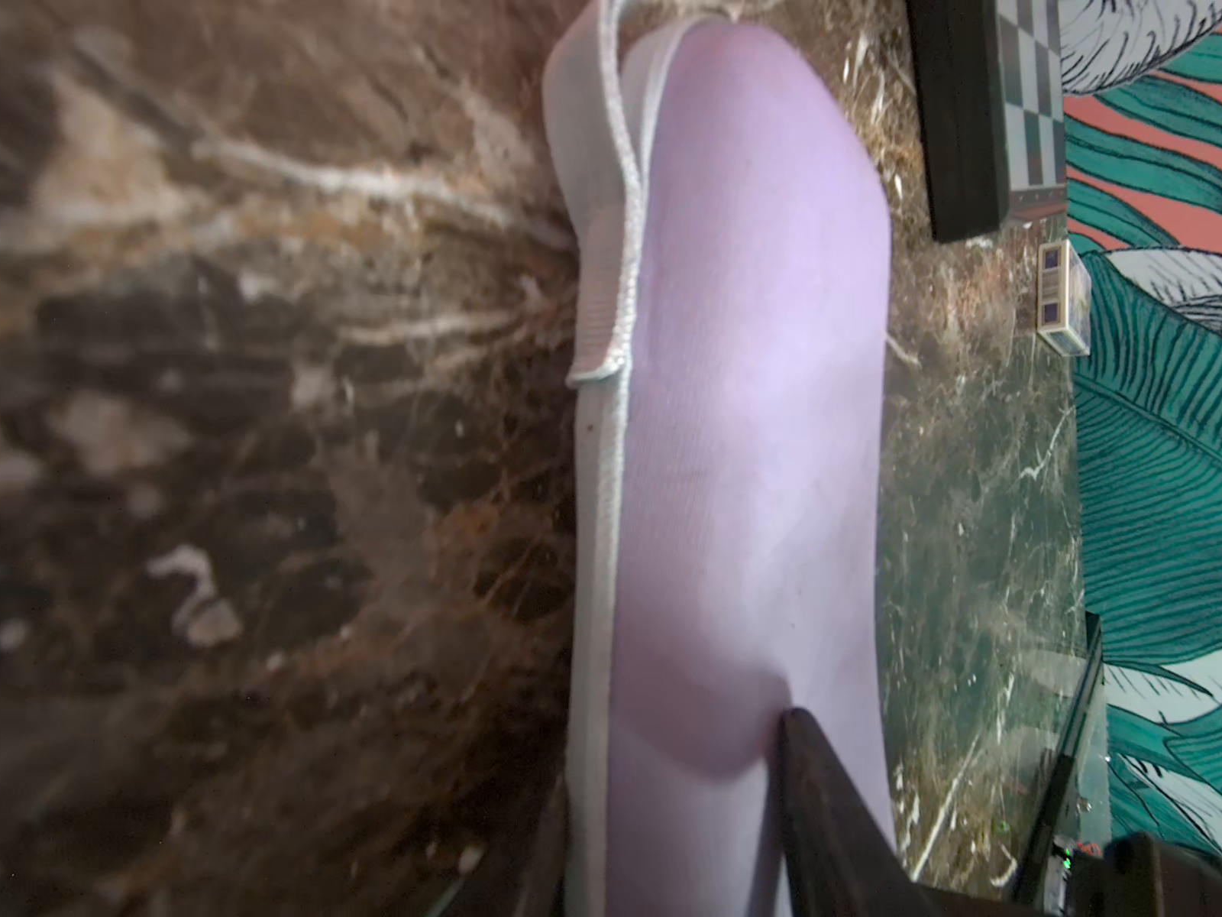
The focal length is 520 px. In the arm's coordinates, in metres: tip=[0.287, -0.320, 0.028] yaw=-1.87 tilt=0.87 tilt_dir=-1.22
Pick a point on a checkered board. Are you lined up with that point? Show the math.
Checkered board: at (1023, 104)
Where the gripper would land, going straight down: (672, 736)
Offset right in the picture ≈ 0.219 m
Offset up in the picture ≈ 0.202 m
Picture right, in the arm's axes = (cos(yaw), sin(yaw)) = (cos(-1.87), sin(-1.87)) = (-0.295, -0.956)
Picture up, in the arm's axes = (-sin(yaw), cos(yaw)) = (0.956, -0.295)
Move = offset right * picture right + offset up * picture up = 0.219 * (-0.295, -0.956) + 0.202 * (0.956, -0.295) = (0.129, -0.269) m
New position = tip + move = (0.287, -0.320) + (0.129, -0.269) = (0.416, -0.589) m
Length of the move = sqrt(0.129^2 + (-0.269)^2) = 0.298 m
Lined up (within 0.02 m)? 0.298 >= 0.02, so no
